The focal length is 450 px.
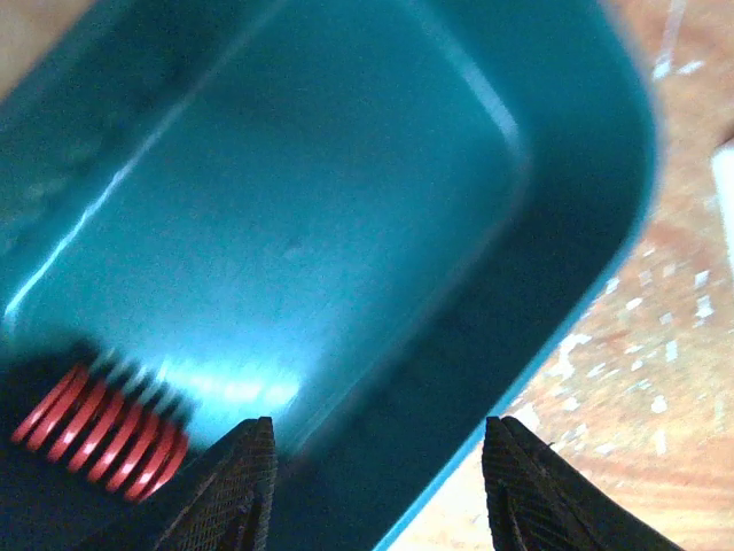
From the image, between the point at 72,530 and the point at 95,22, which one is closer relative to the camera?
the point at 95,22

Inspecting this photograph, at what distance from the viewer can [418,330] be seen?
210mm

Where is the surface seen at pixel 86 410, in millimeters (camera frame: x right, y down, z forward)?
(-98, 44, 151)

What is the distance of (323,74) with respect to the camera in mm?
176

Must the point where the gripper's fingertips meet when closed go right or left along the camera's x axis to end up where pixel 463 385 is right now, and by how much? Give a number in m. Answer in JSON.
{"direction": "right", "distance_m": 0.034}

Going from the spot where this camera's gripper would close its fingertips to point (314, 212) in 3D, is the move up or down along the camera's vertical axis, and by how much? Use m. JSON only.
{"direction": "up", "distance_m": 0.062}

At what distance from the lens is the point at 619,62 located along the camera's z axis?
0.483 feet

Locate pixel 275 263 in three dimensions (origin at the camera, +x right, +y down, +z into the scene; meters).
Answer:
(-0.041, -0.007, 0.187)

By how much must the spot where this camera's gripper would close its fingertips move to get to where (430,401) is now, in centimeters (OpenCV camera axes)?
(2.2, 1.5, 8.4)

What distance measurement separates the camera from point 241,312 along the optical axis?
18.6 cm

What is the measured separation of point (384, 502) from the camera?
0.163 metres

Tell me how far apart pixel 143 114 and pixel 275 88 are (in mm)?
49

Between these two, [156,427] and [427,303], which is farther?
[427,303]

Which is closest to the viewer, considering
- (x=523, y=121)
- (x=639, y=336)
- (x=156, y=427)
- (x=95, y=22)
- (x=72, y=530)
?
(x=95, y=22)

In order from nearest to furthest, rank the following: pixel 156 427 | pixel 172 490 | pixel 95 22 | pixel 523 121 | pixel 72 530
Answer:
pixel 172 490 < pixel 95 22 < pixel 72 530 < pixel 156 427 < pixel 523 121

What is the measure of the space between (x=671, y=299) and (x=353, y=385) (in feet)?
0.644

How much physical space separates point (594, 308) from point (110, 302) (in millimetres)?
236

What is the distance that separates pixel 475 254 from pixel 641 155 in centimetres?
7.9

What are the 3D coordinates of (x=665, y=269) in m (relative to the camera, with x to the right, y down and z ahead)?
(0.168, -0.007, 0.255)

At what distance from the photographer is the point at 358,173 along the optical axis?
189 mm

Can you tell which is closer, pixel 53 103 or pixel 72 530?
pixel 53 103

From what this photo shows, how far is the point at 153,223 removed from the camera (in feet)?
0.556

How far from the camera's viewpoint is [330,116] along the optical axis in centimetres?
18.1

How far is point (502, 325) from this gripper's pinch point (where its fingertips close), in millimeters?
99

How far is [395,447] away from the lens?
6.98 inches

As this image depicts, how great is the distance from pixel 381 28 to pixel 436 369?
0.141 meters

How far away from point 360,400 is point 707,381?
0.772 ft
